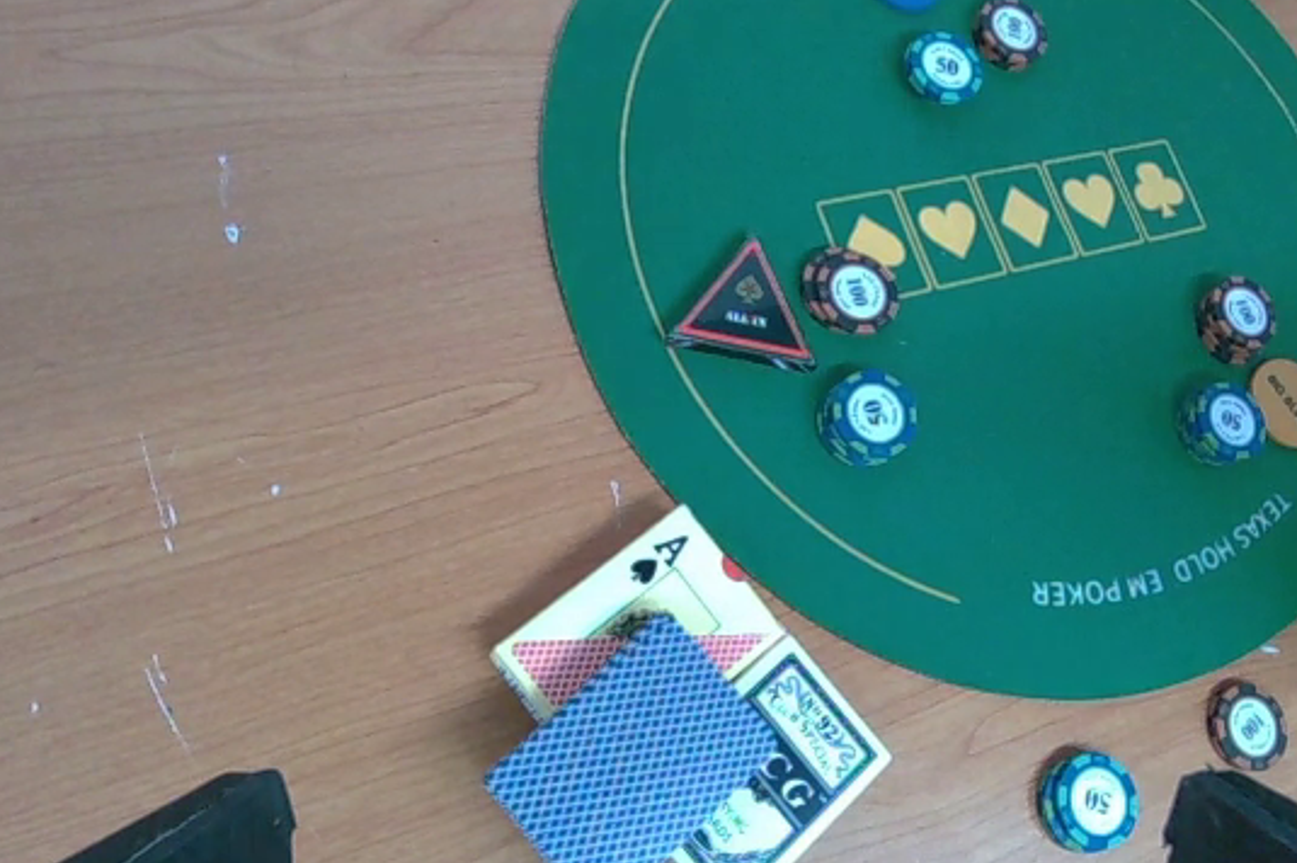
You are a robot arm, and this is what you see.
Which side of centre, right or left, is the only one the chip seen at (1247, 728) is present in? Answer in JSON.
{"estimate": "right"}
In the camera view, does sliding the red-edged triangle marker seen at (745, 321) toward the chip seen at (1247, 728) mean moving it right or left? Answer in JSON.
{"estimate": "right"}
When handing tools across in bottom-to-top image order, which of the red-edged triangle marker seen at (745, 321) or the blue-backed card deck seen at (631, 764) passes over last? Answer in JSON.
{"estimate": "the red-edged triangle marker"}
